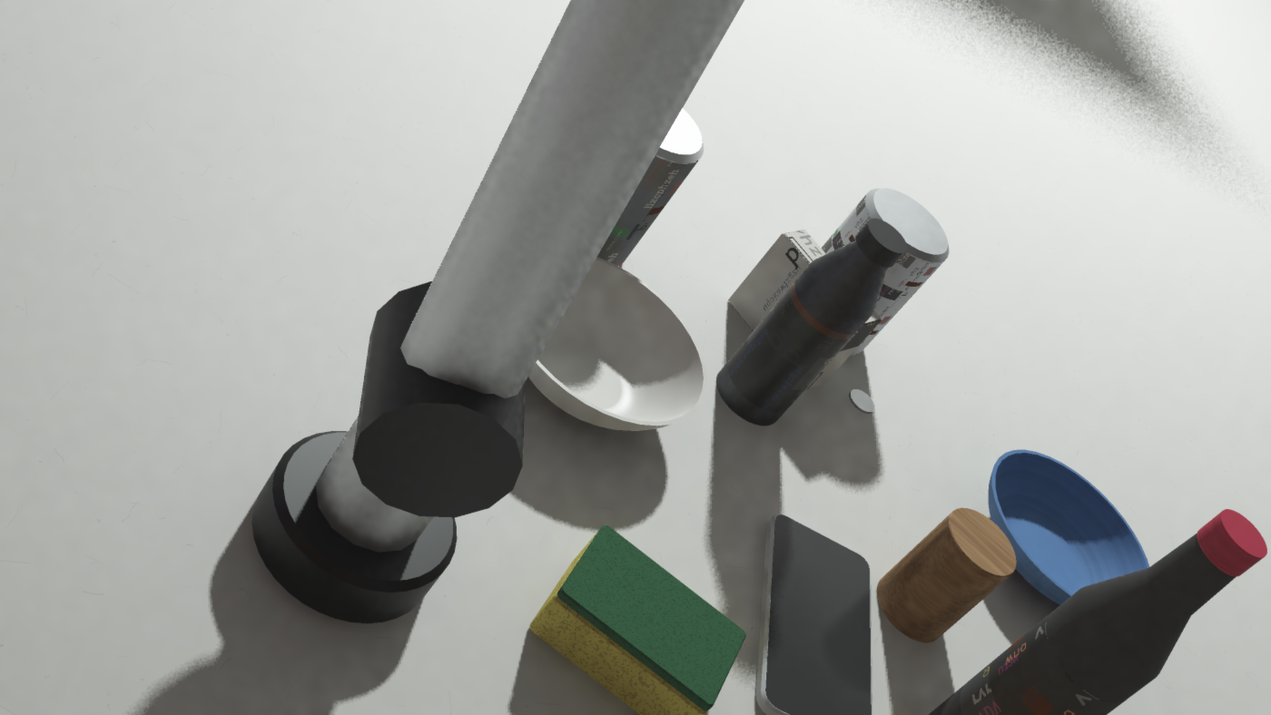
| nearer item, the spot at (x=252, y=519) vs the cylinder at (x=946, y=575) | the spot at (x=252, y=519) |
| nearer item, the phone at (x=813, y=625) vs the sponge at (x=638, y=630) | the sponge |
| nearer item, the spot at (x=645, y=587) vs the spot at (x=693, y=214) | the spot at (x=645, y=587) |
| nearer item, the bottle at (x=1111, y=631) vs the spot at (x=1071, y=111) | the bottle at (x=1111, y=631) |
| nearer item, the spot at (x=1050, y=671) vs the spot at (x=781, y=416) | the spot at (x=1050, y=671) |
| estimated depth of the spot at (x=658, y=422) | 902 mm |
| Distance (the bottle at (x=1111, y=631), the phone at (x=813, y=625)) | 178 mm |
